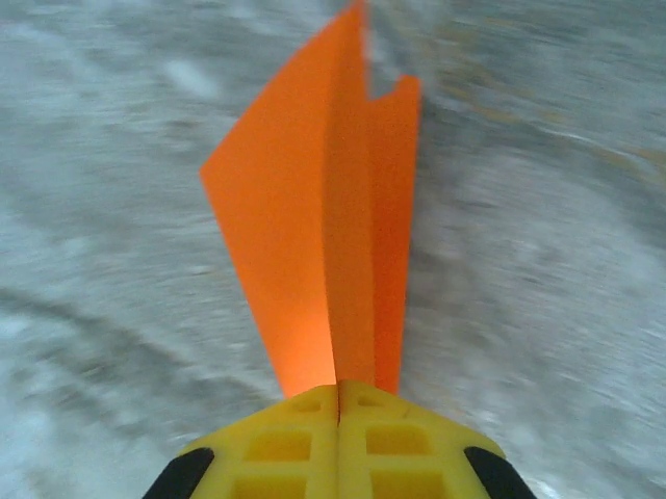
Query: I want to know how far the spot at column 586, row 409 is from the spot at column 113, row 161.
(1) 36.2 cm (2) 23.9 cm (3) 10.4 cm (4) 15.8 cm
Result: (2) 23.9 cm
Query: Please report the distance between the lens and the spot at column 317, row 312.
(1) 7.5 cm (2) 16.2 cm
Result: (2) 16.2 cm
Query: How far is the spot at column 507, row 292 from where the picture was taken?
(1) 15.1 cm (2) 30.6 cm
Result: (1) 15.1 cm
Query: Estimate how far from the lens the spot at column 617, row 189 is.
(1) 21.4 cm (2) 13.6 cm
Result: (2) 13.6 cm
